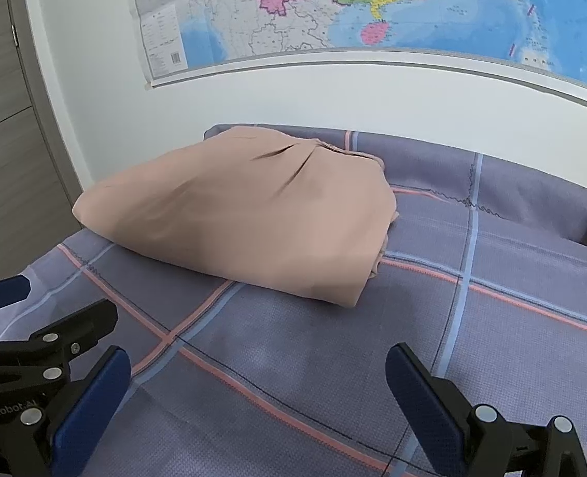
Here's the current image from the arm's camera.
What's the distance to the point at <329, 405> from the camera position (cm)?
14.8 cm
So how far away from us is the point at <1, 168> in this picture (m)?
0.847 m
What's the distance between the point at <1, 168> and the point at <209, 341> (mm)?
1296 mm
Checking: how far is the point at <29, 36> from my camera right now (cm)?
75.6 cm
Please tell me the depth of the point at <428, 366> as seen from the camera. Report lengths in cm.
15.5 cm
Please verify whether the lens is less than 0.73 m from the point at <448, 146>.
Yes
